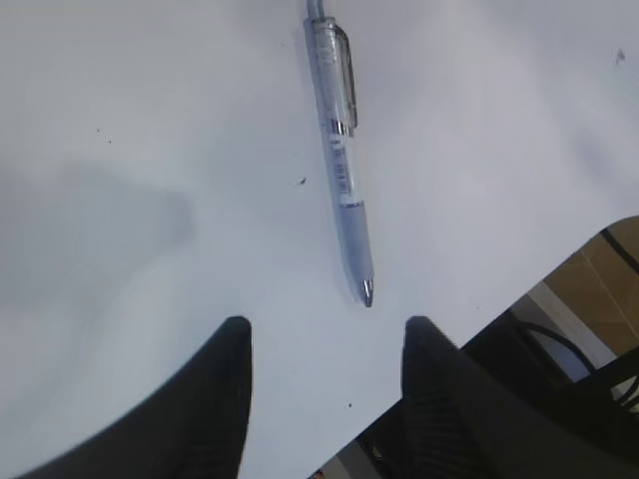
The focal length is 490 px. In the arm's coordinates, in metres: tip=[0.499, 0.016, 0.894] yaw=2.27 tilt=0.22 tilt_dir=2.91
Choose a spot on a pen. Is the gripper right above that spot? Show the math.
Pen: pixel (339, 161)
Where the gripper would land: (282, 231)
Error right in the image ≈ 0.027 m
Error up in the image ≈ 0.034 m
Image right, in the arm's axes = (cos(yaw), sin(yaw)) = (cos(2.27), sin(2.27)) = (-0.644, 0.765)
Image up, in the arm's axes = (-sin(yaw), cos(yaw)) = (-0.765, -0.644)
Move = error right * image right + error up * image up = 0.027 * (-0.644, 0.765) + 0.034 * (-0.765, -0.644) = (-0.043, -0.001) m
Target = tip + move = (0.499, 0.016) + (-0.043, -0.001) = (0.456, 0.015) m
Length of the move = sqrt((-0.043)^2 + (-0.001)^2) = 0.043 m
Lined up (within 0.02 m)? 0.043 >= 0.02, so no
